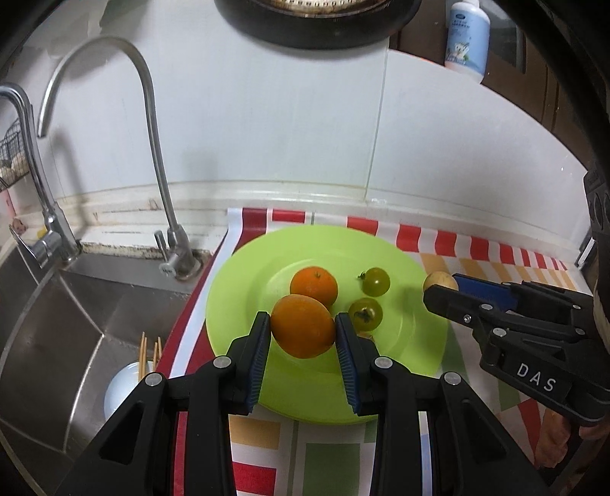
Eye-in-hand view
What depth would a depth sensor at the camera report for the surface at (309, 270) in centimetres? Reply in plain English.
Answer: About 19.8 cm.
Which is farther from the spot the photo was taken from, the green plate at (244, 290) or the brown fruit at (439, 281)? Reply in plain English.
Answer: The green plate, it's more distant.
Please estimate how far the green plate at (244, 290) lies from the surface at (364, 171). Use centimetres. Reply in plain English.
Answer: Around 20.0 cm, point to point.
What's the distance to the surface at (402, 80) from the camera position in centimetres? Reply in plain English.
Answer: Roughly 18.9 cm from the viewpoint.
